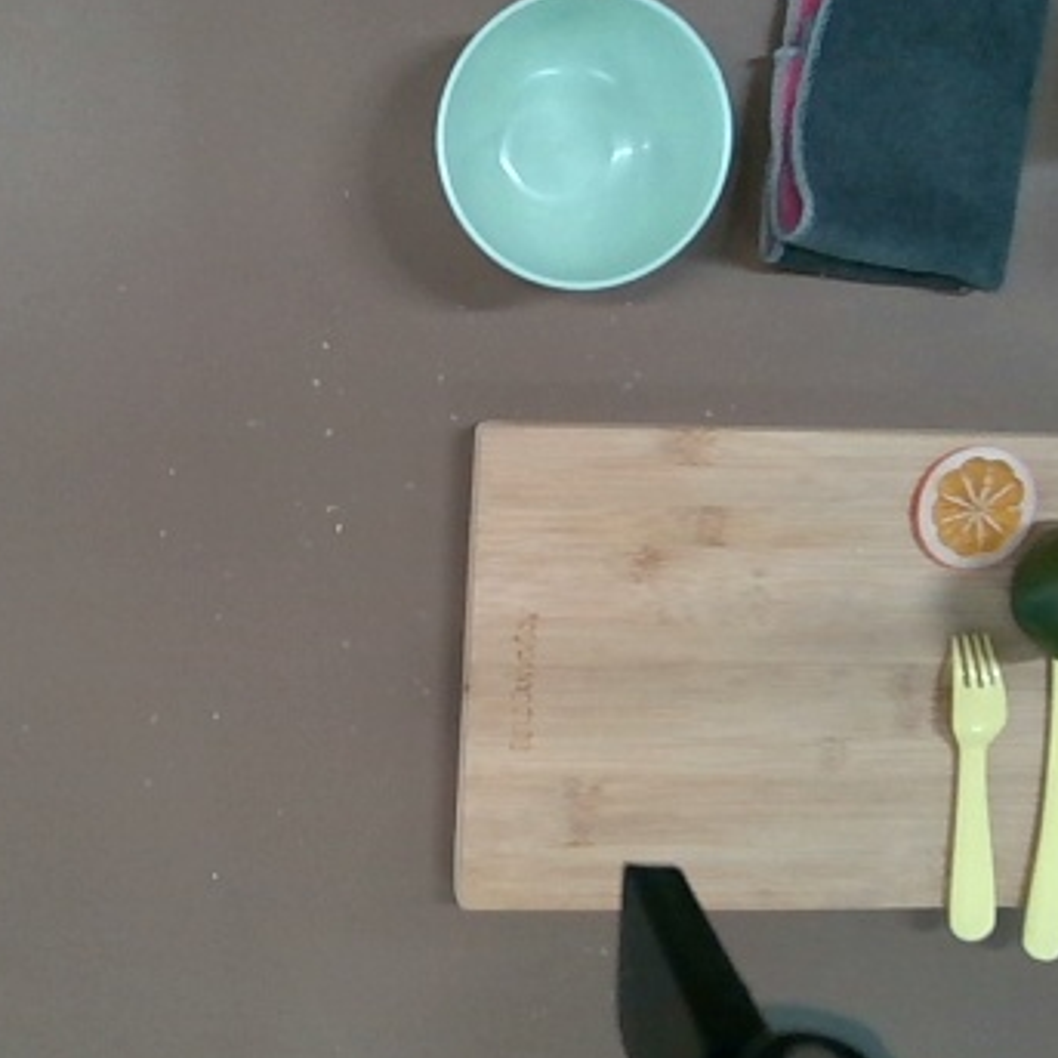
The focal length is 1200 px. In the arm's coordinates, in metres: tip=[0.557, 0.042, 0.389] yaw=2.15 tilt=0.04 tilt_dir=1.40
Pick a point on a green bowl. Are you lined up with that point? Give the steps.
Green bowl: pixel (584, 134)
Going straight down, the gripper lands at: (301, 466)
Offset right in the picture ≈ 0.125 m
Offset up in the picture ≈ 0.146 m
Picture right, in the arm's axes = (cos(yaw), sin(yaw)) = (cos(2.15), sin(2.15)) = (-0.547, 0.837)
Picture up, in the arm's axes = (-sin(yaw), cos(yaw)) = (-0.837, -0.547)
Move = offset right · picture right + offset up · picture up = 0.125 · (-0.547, 0.837) + 0.146 · (-0.837, -0.547) = (-0.191, 0.025) m
Goal = tip + move = (0.557, 0.042) + (-0.191, 0.025) = (0.366, 0.067) m
Length of the move = √((-0.191)² + 0.025²) = 0.193 m
Lined up (within 0.02 m)? 0.193 ≥ 0.02, so no
